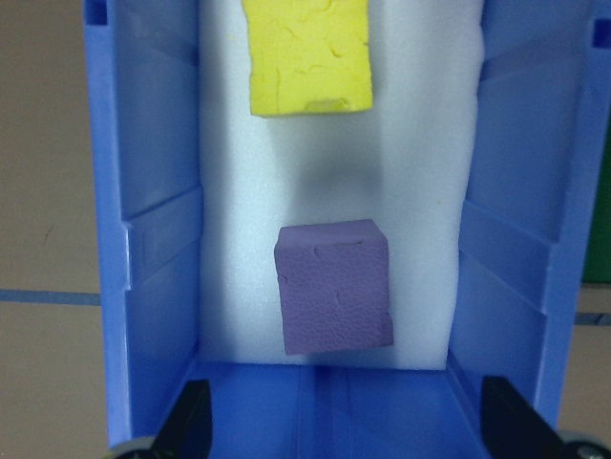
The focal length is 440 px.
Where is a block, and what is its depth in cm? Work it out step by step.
Position in the image: (331, 267)
Edge pixels: (279, 292), (388, 282)
Size in the image = sqrt((388 - 279)**2 + (292 - 282)**2) = 109 px
True size ~ 5.7 cm
Distance from the camera = focal length * true size / size in the image = 440 * 5.7 / 109 = 23.0 cm
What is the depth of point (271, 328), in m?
0.307
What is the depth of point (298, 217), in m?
0.288
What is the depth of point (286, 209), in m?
0.287
